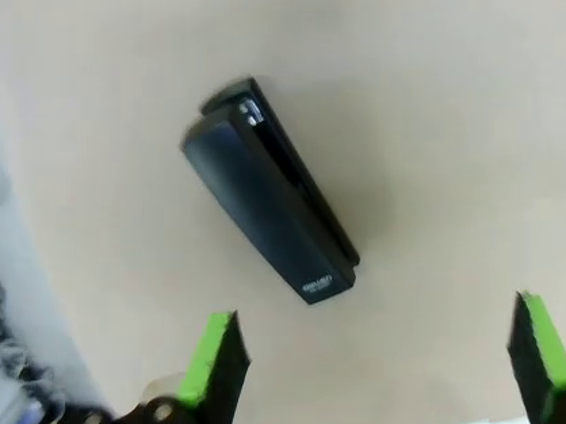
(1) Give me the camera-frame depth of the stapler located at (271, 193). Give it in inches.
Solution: ~9 inches.
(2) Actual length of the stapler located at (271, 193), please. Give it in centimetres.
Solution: ~12 centimetres.
